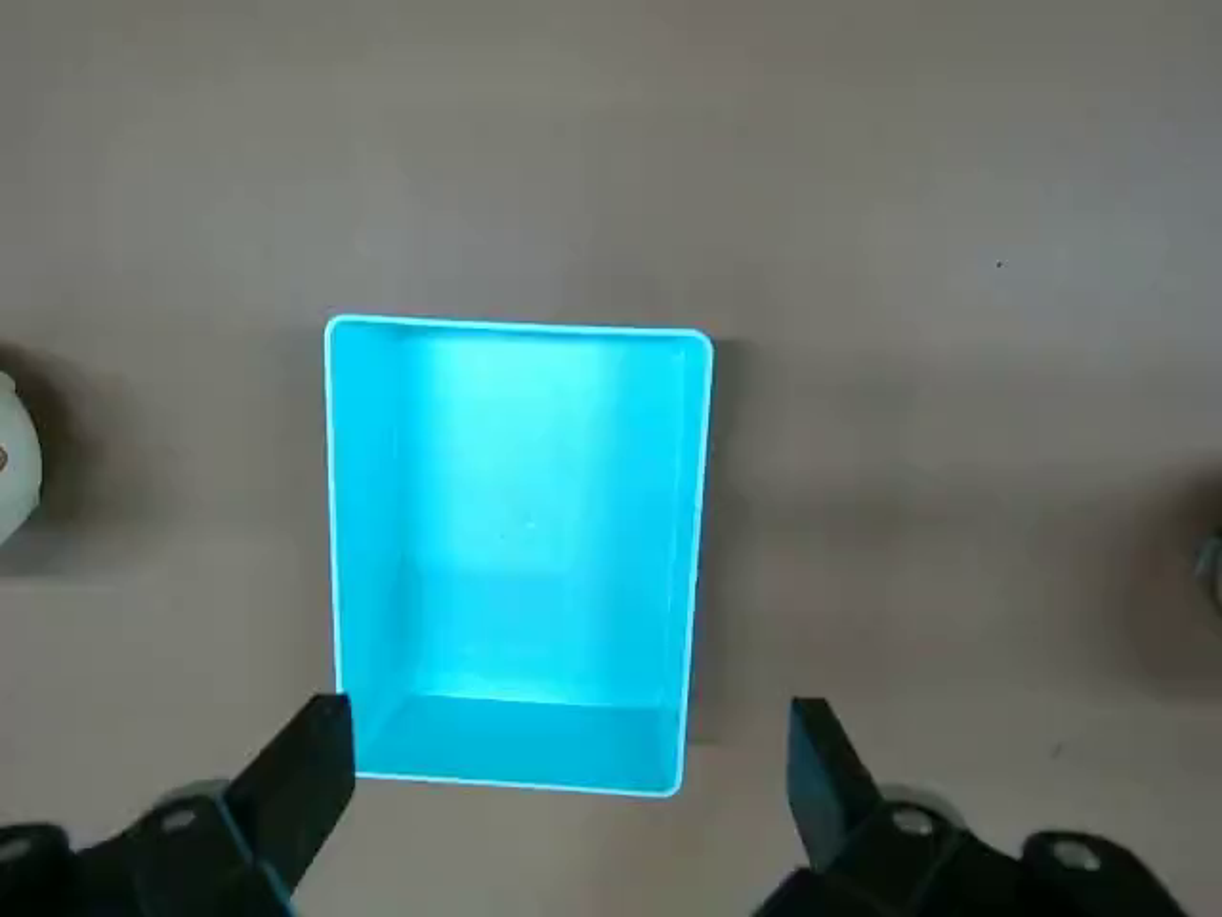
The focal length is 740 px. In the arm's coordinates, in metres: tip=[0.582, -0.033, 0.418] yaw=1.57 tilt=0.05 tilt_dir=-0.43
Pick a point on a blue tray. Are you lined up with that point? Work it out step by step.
Blue tray: at (512, 556)
Where the gripper would land: (624, 441)
Gap right in the image ≈ -0.089 m
Gap up in the image ≈ -0.092 m
Image right, in the arm's axes = (cos(yaw), sin(yaw)) = (cos(1.57), sin(1.57)) = (0.001, 1.000)
Image up, in the arm's axes = (-sin(yaw), cos(yaw)) = (-1.000, 0.001)
Move = gap right × image right + gap up × image up = -0.089 × (0.001, 1.000) + (-0.092) × (-1.000, 0.001) = (0.092, -0.089) m
Goal = tip + move = (0.582, -0.033) + (0.092, -0.089) = (0.674, -0.122) m
Length of the move = √(0.092² + (-0.089)²) = 0.128 m
Lined up (within 0.02 m)? 0.128 ≥ 0.02, so no
